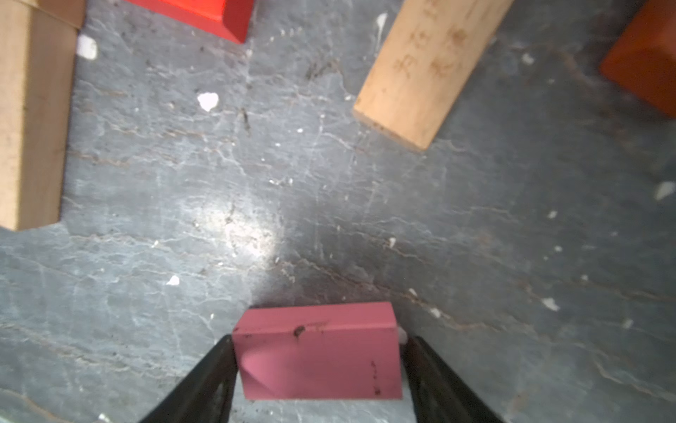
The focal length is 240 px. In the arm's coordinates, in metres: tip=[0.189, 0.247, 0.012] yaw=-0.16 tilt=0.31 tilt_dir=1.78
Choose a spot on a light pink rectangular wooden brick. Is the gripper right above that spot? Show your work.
Light pink rectangular wooden brick: pixel (318, 362)
Going straight down, the gripper lands at: (327, 347)
Offset right in the image ≈ -0.002 m
Offset up in the image ≈ 0.003 m
Image right, in the arm's axes = (cos(yaw), sin(yaw)) = (cos(-0.16), sin(-0.16)) = (0.987, -0.159)
Image up, in the arm's axes = (-sin(yaw), cos(yaw)) = (0.159, 0.987)
Move = offset right × image right + offset up × image up = -0.002 × (0.987, -0.159) + 0.003 × (0.159, 0.987) = (-0.001, 0.003) m
Goal = tip + move = (0.189, 0.247) + (-0.001, 0.003) = (0.188, 0.250) m
Distance to move = √((-0.001)² + 0.003²) = 0.003 m
Lined up (within 0.02 m)? 0.003 < 0.02, so yes
